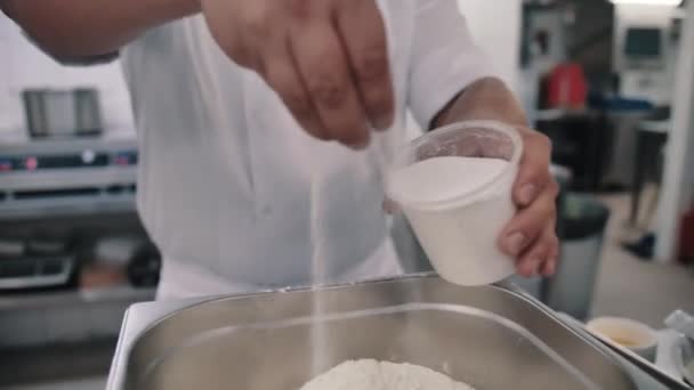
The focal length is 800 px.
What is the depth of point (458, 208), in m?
0.75
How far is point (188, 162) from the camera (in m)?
1.12
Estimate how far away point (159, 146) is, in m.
1.12
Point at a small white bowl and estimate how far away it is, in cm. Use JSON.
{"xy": [627, 334], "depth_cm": 104.6}
